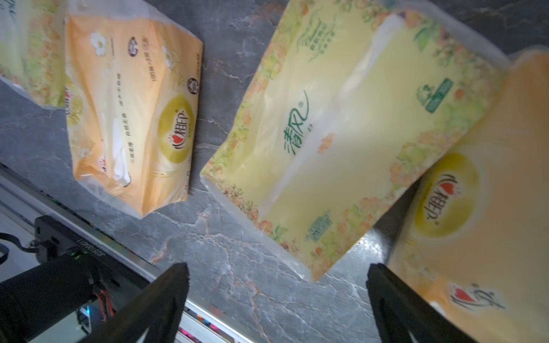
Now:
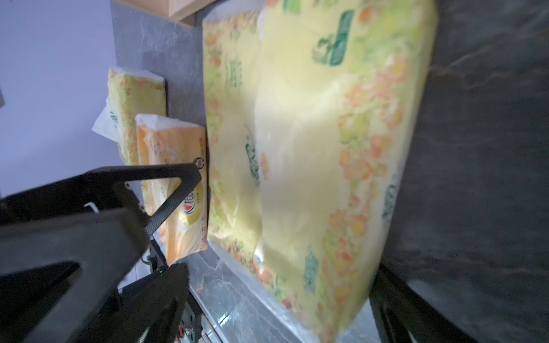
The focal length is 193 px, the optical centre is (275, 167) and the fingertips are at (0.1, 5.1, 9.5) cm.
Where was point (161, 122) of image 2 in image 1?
[154, 11]
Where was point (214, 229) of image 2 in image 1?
[213, 169]
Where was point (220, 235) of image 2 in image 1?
[216, 176]
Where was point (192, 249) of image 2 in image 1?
[173, 198]
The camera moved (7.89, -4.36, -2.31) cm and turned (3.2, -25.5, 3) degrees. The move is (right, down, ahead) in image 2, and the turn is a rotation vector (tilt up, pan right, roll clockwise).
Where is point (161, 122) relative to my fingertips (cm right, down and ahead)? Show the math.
Same point in image 1: (154, 11)
Lens distortion: small
Without the rotation = (154, 11) rotated by (-3.2, 25.5, -3) degrees = (249, 53)
Parallax in x = 249 − 161 = 88 px
Pixels from centre = 249 − 275 = -26 px
Depth = (focal length × move right − pixels from centre × move ahead) / parallax = (193 × 7.89 − (-26) × (-2.31)) / 88 = (1522.77 − 60.06) / 88 = 1462.71 / 88 = 16.6 cm
Right of the camera ≈ -9.8 cm
Down from the camera ≈ -3.6 cm
From the fingertips = (right, down, depth) − fingertips = (-9.8, -3.6, 16.6) − (0.1, 5.1, 9.5) = (-9.9, -8.7, 7.1) cm
Would closing now pinch that exact spot? no
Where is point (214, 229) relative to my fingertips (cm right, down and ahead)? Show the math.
Same point in image 1: (213, 169)
Lens distortion: small
Without the rotation = (213, 169) rotated by (-3.2, 25.5, -3) degrees = (301, 181)
Parallax in x = 301 − 214 = 87 px
Pixels from centre = 301 − 275 = 26 px
Depth = (focal length × move right − pixels from centre × move ahead) / parallax = (193 × 7.89 − 26 × (-2.31)) / 87 = (1522.77 − (-60.06)) / 87 = 1582.83 / 87 = 18.2 cm
Right of the camera ≈ -5.7 cm
Down from the camera ≈ 5.5 cm
From the fingertips = (right, down, depth) − fingertips = (-5.7, 5.5, 18.2) − (0.1, 5.1, 9.5) = (-5.8, 0.4, 8.7) cm
Would closing now pinch that exact spot? no
